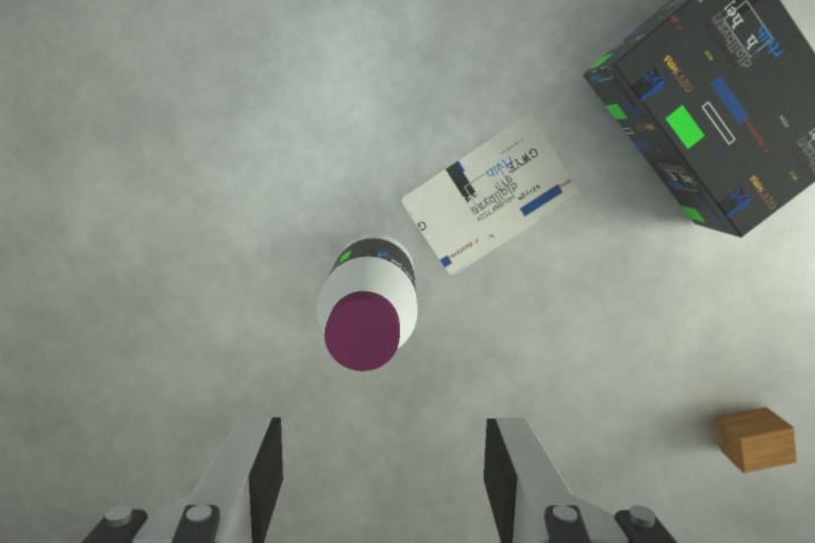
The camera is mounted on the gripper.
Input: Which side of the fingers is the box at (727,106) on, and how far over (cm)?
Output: 16.0 centimeters to the right, more or less.
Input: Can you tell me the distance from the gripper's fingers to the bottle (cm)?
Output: Something like 7.7 centimeters.
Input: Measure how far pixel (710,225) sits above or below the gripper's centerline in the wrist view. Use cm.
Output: Nudge it 3.5 centimeters up.
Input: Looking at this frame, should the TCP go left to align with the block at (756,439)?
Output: No
